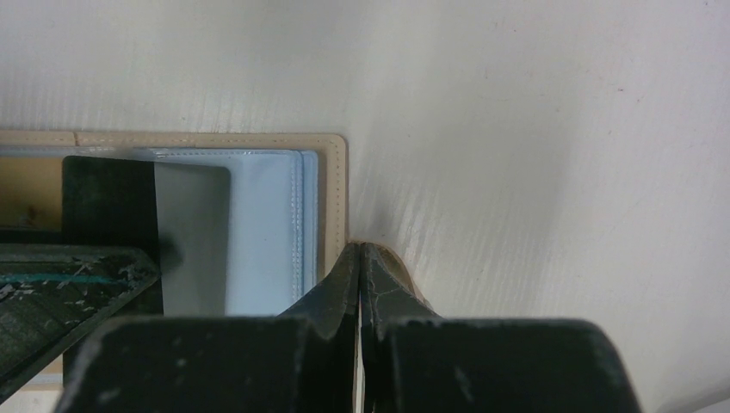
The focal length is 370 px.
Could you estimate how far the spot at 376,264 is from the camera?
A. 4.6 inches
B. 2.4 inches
A.
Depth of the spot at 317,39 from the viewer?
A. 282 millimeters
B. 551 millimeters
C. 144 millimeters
C.
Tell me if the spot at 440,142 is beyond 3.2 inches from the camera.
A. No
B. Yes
B.
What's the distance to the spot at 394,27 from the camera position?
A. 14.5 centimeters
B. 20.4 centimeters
A.
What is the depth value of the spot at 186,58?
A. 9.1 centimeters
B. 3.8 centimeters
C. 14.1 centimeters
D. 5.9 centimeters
C.
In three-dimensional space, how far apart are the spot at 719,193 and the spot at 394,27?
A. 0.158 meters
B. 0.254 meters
A.
